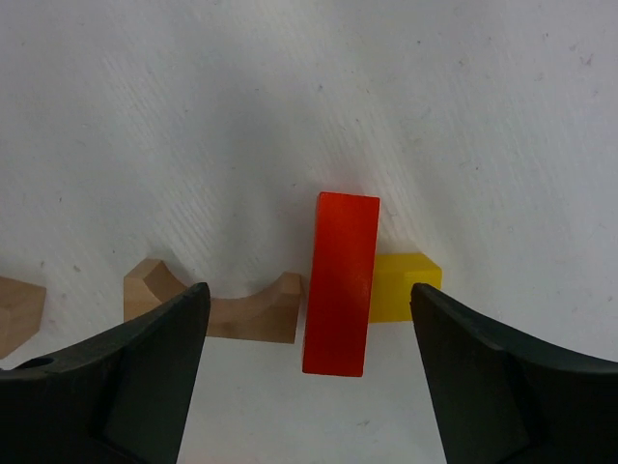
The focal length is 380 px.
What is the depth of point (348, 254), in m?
0.15
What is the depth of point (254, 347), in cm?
19.6
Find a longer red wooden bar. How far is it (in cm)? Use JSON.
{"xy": [340, 282], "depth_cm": 15.1}
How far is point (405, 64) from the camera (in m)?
0.16
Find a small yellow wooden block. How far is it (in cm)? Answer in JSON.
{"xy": [406, 286], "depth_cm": 16.6}
